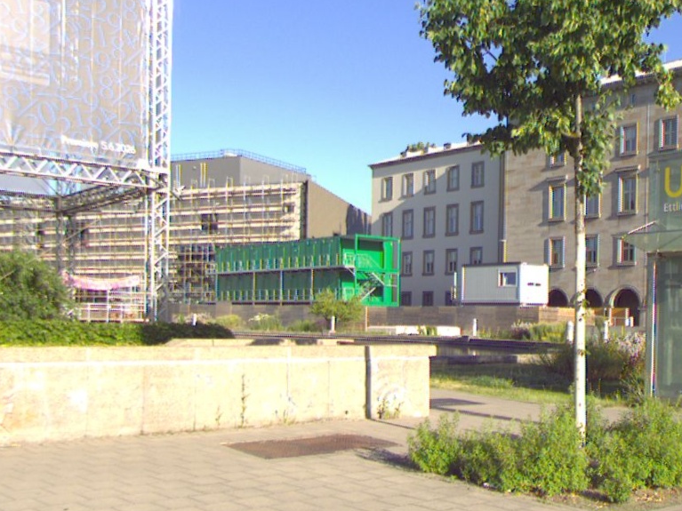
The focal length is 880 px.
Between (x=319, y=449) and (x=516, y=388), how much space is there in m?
8.26

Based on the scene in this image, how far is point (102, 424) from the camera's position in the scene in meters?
9.31

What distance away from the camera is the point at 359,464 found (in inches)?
312

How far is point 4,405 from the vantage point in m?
8.80

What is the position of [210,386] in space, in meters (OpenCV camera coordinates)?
(-1.46, 1.43, 10.08)

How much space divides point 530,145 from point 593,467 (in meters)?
3.01

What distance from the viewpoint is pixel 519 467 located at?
703 cm

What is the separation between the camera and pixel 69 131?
16.1 meters

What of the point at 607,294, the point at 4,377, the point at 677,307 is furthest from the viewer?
the point at 607,294

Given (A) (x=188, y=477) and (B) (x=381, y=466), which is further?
(B) (x=381, y=466)

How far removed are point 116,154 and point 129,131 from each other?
0.47 meters

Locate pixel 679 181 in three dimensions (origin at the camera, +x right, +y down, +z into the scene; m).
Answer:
(5.72, -1.20, 14.57)

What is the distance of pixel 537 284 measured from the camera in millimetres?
62565

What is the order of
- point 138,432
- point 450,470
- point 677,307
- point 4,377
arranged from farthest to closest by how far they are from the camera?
point 677,307, point 138,432, point 4,377, point 450,470

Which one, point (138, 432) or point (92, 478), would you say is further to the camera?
point (138, 432)

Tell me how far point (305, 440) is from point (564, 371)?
436 inches

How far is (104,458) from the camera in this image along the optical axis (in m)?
7.99

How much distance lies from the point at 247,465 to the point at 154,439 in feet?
5.23

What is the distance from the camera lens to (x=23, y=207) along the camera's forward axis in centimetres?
2084

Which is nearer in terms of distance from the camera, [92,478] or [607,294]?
[92,478]

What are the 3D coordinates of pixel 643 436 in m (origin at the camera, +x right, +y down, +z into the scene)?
(2.64, 1.52, 7.42)

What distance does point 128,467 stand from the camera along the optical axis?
300 inches

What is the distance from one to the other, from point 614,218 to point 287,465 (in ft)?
213
